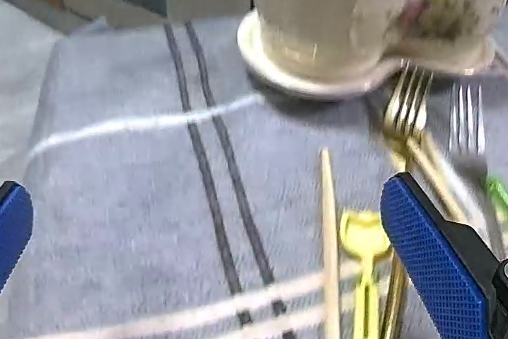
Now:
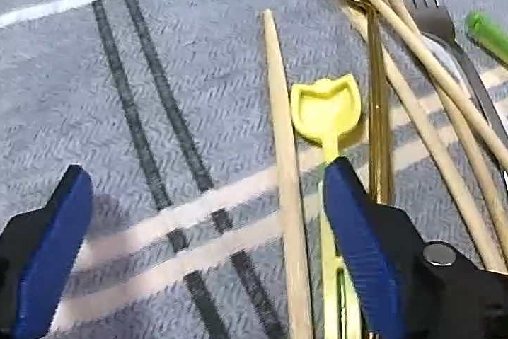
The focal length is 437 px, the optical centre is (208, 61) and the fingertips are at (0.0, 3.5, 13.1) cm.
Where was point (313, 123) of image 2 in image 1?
[355, 243]
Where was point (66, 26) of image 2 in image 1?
[166, 141]
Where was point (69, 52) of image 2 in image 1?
[169, 163]
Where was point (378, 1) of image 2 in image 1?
[416, 149]
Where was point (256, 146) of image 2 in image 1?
[309, 255]
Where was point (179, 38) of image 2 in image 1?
[257, 164]
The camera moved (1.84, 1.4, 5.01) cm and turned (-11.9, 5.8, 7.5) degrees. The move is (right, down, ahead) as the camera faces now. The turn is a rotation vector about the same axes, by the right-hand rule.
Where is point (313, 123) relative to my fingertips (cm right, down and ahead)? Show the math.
Same point in image 1: (355, 243)
Lens distortion: too large to triangulate
Depth ≈ 14.8 cm
Right of the camera = (x − centre x) × depth / focal length = (313 − 208) × 14.8 / 437 = 3.6 cm
Down from the camera = (y − centre y) × depth / focal length = (123 − 61) × 14.8 / 437 = 2.1 cm
From the fingertips = (right, down, depth) − fingertips = (3.6, 2.1, 14.8) − (0.0, 3.5, 13.1) = (3.6, -1.4, 1.7) cm
Between the fingers? no
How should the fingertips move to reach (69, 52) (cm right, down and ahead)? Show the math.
Same point in image 1: (169, 163)
Lens distortion: small
With the camera's turn undone = (169, 163) rotated by (11.9, -5.8, -7.5) degrees = (133, 78)
Shift in x = 133 − 69 = 64 px
Pixels from centre = 133 − 208 = -75 px
Depth = (focal length × move right − pixels from centre × move ahead) / shift = (437 × 1.84 − (-75) × 5.01) / 64 = (804.08 − (-375.75)) / 64 = 1179.83 / 64 = 18.4 cm
Right of the camera ≈ -6.1 cm
Down from the camera ≈ -0.4 cm
From the fingertips = (right, down, depth) − fingertips = (-6.1, -0.4, 18.4) − (0.0, 3.5, 13.1) = (-6.1, -3.9, 5.3) cm
Between the fingers? no
